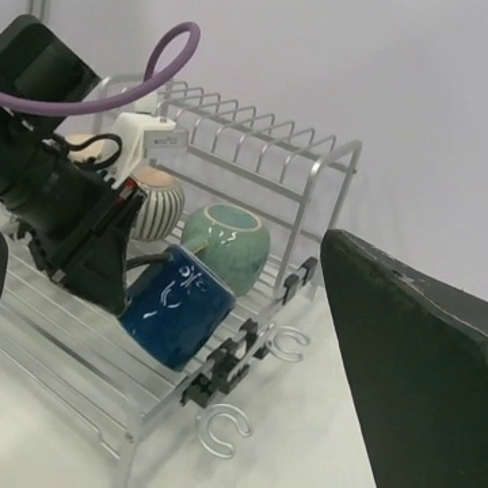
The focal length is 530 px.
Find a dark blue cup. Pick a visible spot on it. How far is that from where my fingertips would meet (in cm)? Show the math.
Where the fingertips would meet: at (162, 239), depth ≈ 14.9 cm
Dark blue cup: at (178, 305), depth ≈ 45.7 cm
Ahead = object depth - fingertip depth = 45.7 - 14.9 = 30.8 cm
Right of the fingertips ≈ 0.6 cm
Down from the fingertips ≈ 9.9 cm
Distance = sqrt(ahead^2 + right^2 + down^2) = sqrt(30.8^2 + 0.6^2 + 9.9^2) = 32.4 cm
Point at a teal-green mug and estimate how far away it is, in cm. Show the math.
Pixel: (225, 236)
Edge pixels: (198, 210), (262, 271)
Size in the image = sqrt((262 - 198)^2 + (271 - 210)^2) = 88 px
Actual size ≈ 10.3 cm
Depth = focal length * actual size / size in the image = 530 * 10.3 / 88 = 62.0 cm
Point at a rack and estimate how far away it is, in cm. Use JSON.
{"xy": [63, 342], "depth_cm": 56.2}
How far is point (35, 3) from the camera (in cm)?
97.3
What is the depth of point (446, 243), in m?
0.683
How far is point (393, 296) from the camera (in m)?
0.103
